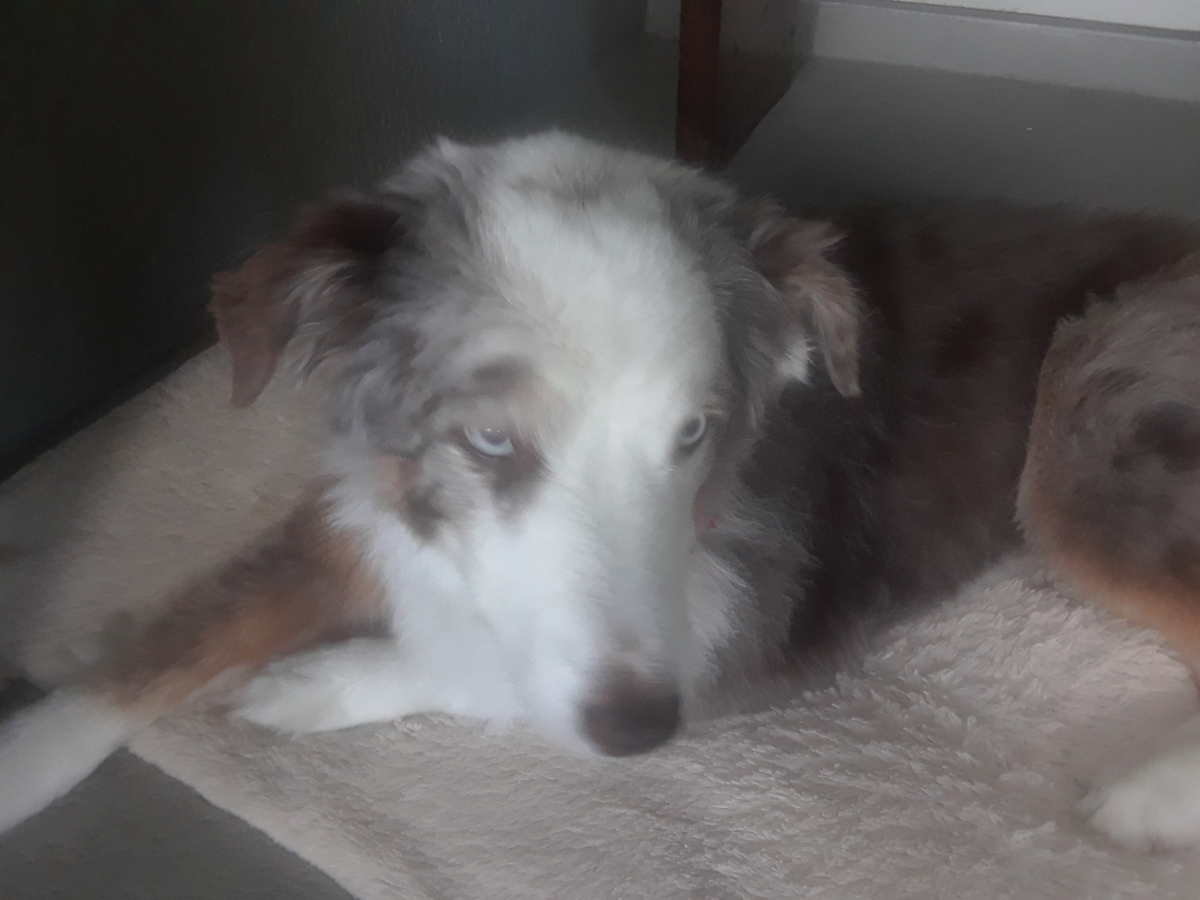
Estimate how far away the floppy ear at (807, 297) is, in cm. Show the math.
Edges: (754, 228), (861, 392)
Actual size ≈ 8.8 cm
Apparent size = √((861 − 754)² + (392 − 228)²) = 196 px
Focal length ≈ 1040 px
Distance from the camera = focal length × actual size / apparent size = 1040 × 8.8 / 196 = 46.7 cm
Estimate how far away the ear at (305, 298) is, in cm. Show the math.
Edges: (224, 346), (401, 216)
Actual size ≈ 9.1 cm
Apparent size = √((401 − 224)² + (346 − 216)²) = 220 px
Distance from the camera = focal length × actual size / apparent size = 1040 × 9.1 / 220 = 43.0 cm
